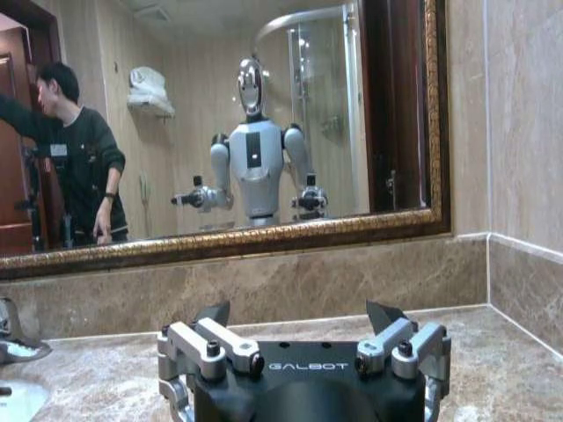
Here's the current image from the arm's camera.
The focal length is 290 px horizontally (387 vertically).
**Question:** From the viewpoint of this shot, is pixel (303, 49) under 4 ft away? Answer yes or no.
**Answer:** No.

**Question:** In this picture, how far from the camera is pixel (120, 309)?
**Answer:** Approx. 2.4 ft.

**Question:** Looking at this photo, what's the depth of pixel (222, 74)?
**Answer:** Approx. 9.5 ft.

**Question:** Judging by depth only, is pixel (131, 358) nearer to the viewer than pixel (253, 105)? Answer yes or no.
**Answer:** Yes.

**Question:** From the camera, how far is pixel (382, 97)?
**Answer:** Approx. 5.5 ft.

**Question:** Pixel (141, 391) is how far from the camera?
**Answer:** Approx. 1.7 ft.

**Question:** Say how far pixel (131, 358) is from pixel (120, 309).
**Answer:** Approx. 0.5 ft.

